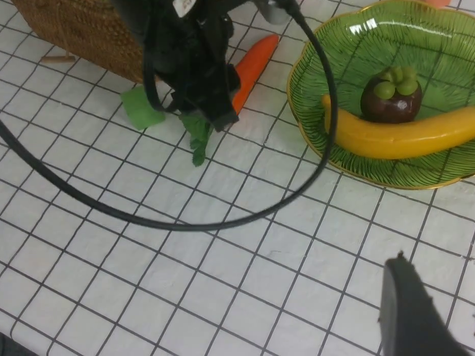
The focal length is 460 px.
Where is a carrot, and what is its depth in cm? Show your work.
Pixel: (251, 66)
Opposite edges: (238, 63), (259, 75)
Size in pixels = √((259 - 238)² + (75 - 63)²) = 24 px
Actual size ≈ 2.9 cm
Depth = focal length × actual size / size in pixels = 460 × 2.9 / 24 = 55.6 cm
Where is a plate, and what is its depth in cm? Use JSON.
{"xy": [402, 33], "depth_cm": 56.4}
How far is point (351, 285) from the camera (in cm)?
45.1
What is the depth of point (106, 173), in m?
0.536
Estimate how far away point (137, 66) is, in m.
0.556
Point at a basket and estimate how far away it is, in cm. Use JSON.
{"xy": [72, 18], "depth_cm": 52.5}
